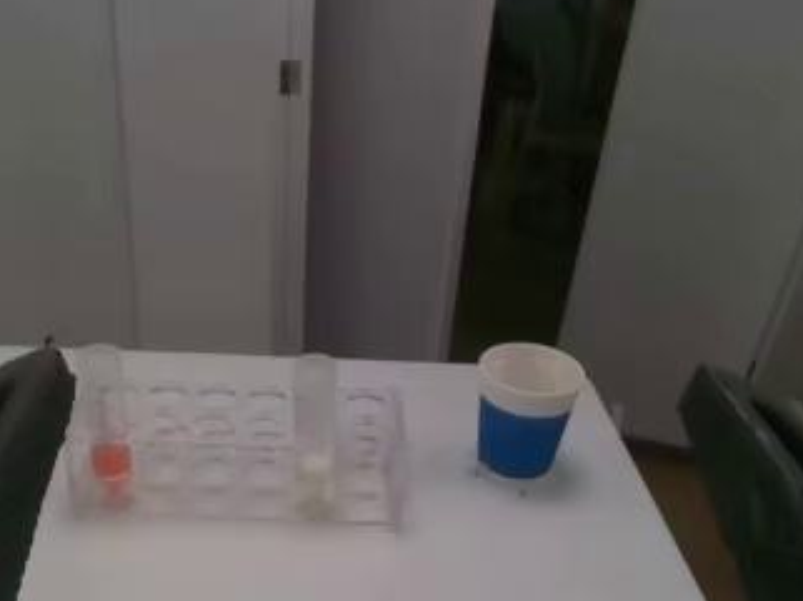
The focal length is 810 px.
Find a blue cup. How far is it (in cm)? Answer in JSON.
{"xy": [534, 376], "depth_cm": 60.9}
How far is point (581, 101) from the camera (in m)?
2.627
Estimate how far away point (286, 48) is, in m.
1.051
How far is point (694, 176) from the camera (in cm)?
148.9
